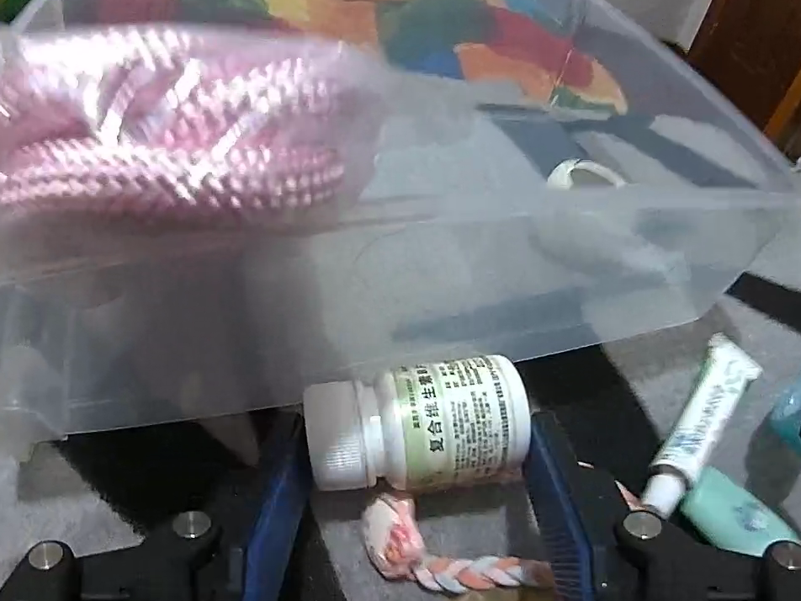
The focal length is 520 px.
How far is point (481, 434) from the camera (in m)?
0.111
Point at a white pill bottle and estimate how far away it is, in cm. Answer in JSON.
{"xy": [453, 422], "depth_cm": 11.1}
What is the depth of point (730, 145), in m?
0.165
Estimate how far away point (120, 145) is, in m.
0.064
